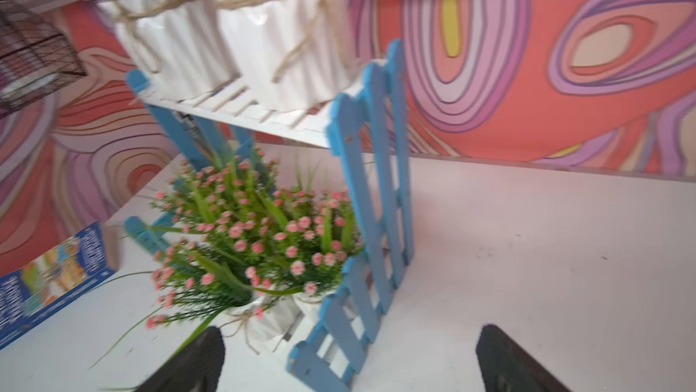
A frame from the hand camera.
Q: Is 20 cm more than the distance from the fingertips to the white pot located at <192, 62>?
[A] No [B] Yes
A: A
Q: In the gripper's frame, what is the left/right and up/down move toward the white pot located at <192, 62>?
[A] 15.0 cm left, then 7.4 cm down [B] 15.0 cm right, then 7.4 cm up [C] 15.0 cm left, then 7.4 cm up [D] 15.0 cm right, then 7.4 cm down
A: C
